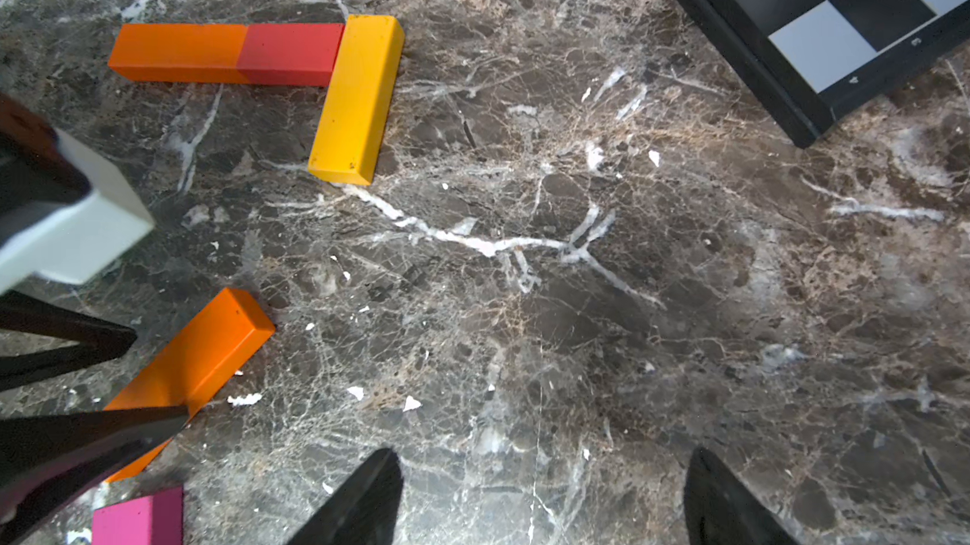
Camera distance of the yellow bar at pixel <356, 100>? about 208 millimeters
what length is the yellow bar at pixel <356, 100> about 93 millimeters
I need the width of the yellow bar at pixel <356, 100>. about 33 millimeters
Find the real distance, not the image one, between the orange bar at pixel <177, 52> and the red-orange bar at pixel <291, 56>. about 76 millimeters
